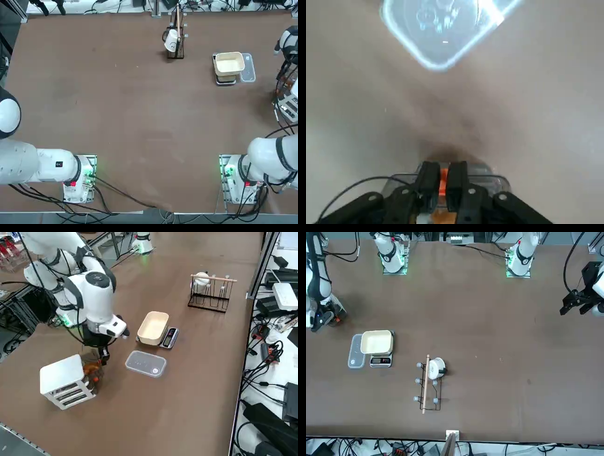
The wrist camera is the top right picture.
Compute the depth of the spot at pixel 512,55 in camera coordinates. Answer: I'd say 23.8 centimeters.
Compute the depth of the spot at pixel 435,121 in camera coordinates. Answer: I'd say 28.2 centimeters.
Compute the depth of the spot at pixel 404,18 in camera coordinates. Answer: I'd say 22.7 centimeters.
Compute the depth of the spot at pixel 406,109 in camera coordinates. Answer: I'd say 27.6 centimeters.
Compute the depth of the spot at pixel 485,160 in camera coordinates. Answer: I'd say 30.6 centimeters.
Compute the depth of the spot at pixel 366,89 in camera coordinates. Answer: I'd say 26.7 centimeters.
